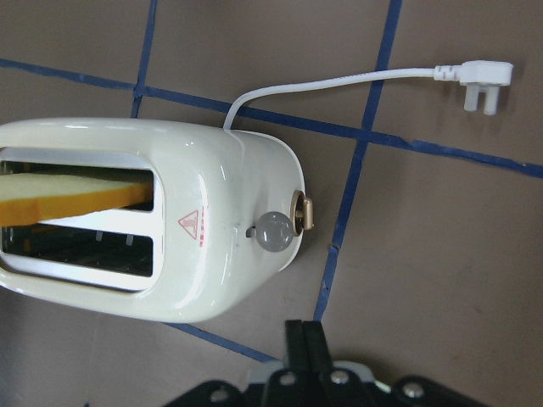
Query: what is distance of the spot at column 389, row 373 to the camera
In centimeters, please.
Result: roughly 36.4 cm
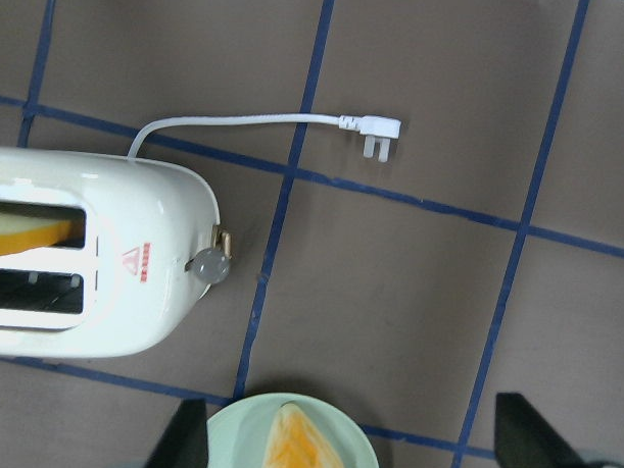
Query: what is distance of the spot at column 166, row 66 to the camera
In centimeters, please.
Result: roughly 43.4 cm
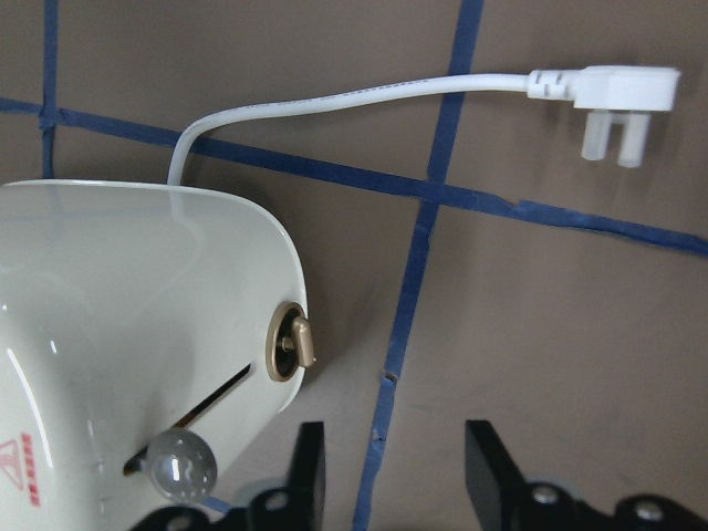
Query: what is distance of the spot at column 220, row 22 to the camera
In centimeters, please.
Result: roughly 27.0 cm
